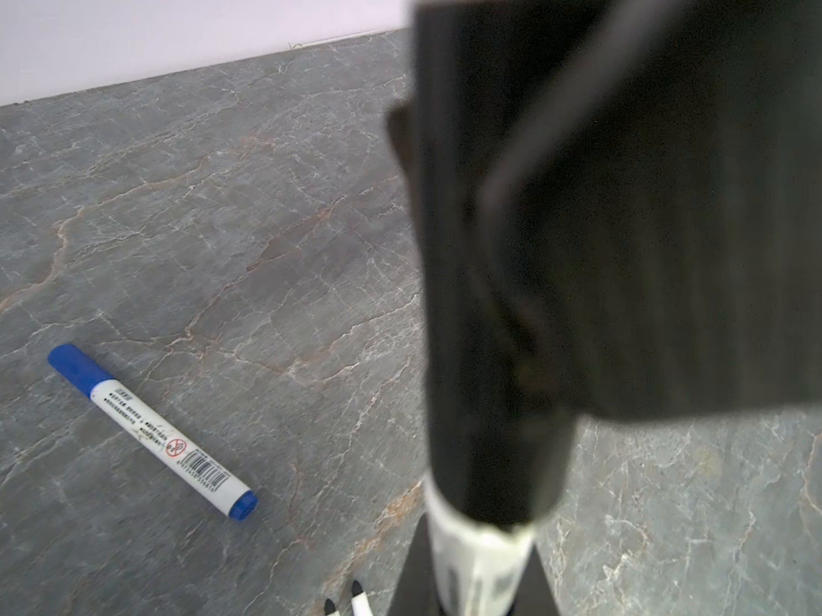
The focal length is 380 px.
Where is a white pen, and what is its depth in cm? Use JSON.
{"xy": [198, 469], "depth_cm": 19.1}
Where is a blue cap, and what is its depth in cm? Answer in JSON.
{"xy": [78, 368], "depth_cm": 20.5}
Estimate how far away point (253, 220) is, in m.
0.285
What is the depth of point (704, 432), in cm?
26.8
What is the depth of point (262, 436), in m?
0.216
